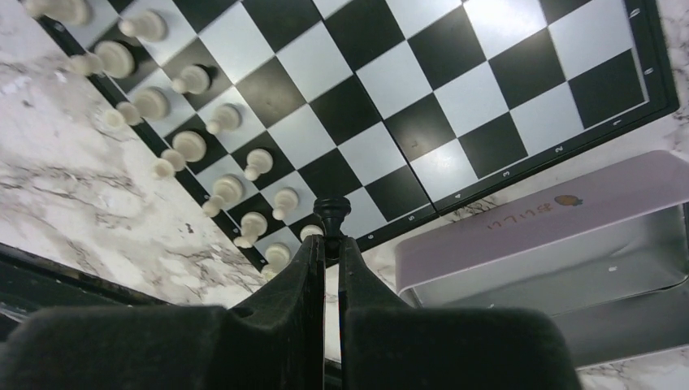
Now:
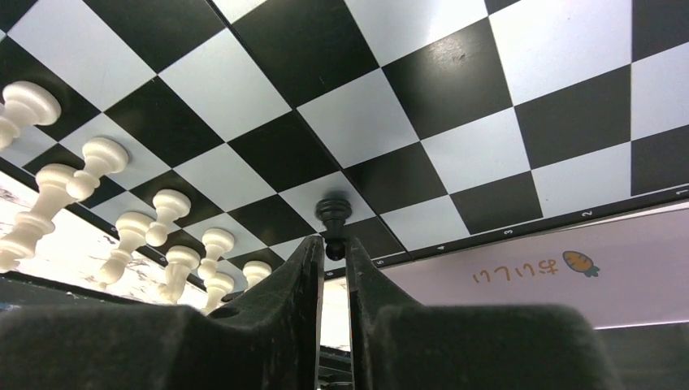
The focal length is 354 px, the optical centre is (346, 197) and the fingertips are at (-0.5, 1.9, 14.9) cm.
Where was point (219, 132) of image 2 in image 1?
[305, 95]
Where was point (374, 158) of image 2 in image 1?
[405, 108]
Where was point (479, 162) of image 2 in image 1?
[474, 106]
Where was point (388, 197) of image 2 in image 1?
[415, 144]
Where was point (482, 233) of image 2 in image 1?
[486, 177]
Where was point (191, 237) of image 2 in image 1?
[265, 202]
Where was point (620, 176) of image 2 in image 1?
[571, 111]
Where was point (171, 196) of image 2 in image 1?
[260, 154]
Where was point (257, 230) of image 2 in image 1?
[317, 188]
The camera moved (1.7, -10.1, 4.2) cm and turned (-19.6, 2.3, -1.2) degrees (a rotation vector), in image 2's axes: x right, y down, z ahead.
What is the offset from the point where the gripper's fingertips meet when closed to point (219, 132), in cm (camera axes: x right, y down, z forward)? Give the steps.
Match in image 1: (305, 95)
Lens distortion: small
Corrected for the turn = (305, 95) rotated by (19.6, -2.3, 1.2) degrees = (285, -60)
Disparity in y = -60 - 132 = -192 px
Pixels from centre = -60 - 197 = -257 px
Depth = (focal length · move down - pixels from centre · move ahead) / disparity = (354 · (-10.1) - (-257) · 4.2) / (-192) = (-3575.4 - (-1079.4)) / (-192) = -2496 / (-192) = 13.0 cm
Right of the camera = (x - centre x) · depth / focal length = (219 - 346) · 13.0 / 354 = -4.7 cm
Down from the camera = (y - centre y) · depth / focal length = (132 - 197) · 13.0 / 354 = -2.4 cm
From the fingertips = (right, down, depth) - fingertips = (-4.7, -2.4, 13.0) - (-0.5, 1.9, 14.9) = (-4.2, -4.3, -1.9) cm
Between the fingers? no
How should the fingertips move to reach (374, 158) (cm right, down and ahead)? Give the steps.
Match in image 1: (405, 108)
Lens distortion: small
Corrected for the turn = (405, 108) rotated by (19.6, -2.3, 1.2) degrees = (402, -37)
Disparity in y = -37 - 158 = -195 px
Pixels from centre = -37 - 197 = -234 px
Depth = (focal length · move down - pixels from centre · move ahead) / disparity = (354 · (-10.1) - (-234) · 4.2) / (-195) = (-3575.4 - (-982.8)) / (-195) = -2592.6 / (-195) = 13.3 cm
Right of the camera = (x - centre x) · depth / focal length = (374 - 346) · 13.3 / 354 = 1.1 cm
Down from the camera = (y - centre y) · depth / focal length = (158 - 197) · 13.3 / 354 = -1.5 cm
From the fingertips = (right, down, depth) - fingertips = (1.1, -1.5, 13.3) - (-0.5, 1.9, 14.9) = (1.6, -3.4, -1.6) cm
Between the fingers? no
